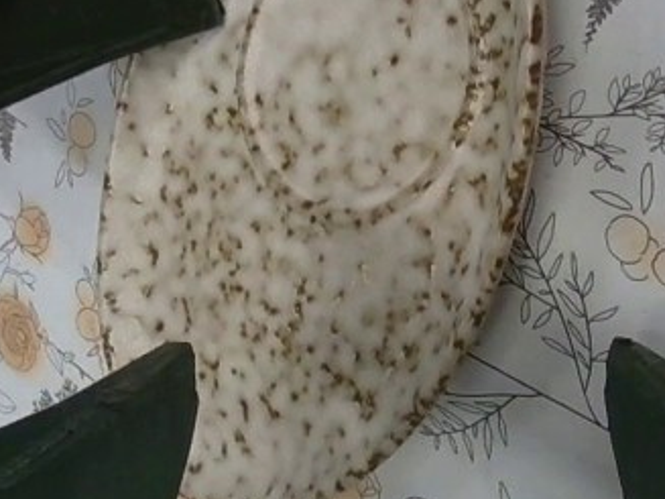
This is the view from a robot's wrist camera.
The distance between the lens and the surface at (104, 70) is 242 mm.
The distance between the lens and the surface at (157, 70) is 208 mm.
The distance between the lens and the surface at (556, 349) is 166 mm.
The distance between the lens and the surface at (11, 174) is 277 mm.
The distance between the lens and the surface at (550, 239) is 164 mm.
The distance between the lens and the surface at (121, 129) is 214 mm.
